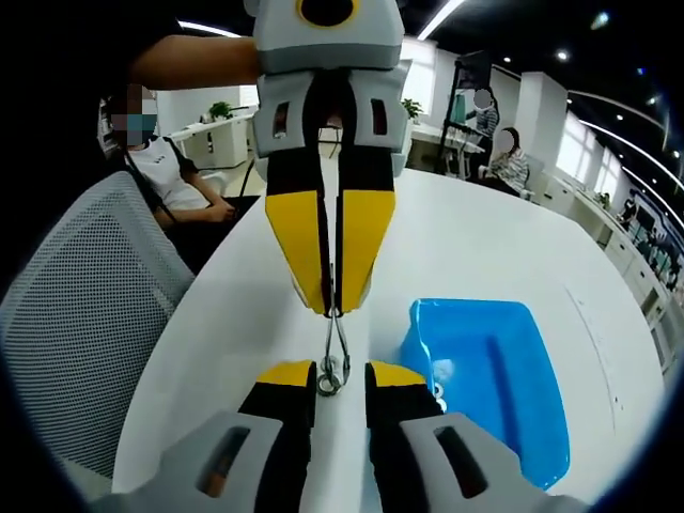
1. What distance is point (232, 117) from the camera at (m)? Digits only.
2.93
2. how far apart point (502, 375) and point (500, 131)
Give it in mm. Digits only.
2363
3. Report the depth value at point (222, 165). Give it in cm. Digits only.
284
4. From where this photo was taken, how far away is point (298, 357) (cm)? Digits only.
17
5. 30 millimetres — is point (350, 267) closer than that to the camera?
No.
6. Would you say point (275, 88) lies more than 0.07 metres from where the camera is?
Yes.
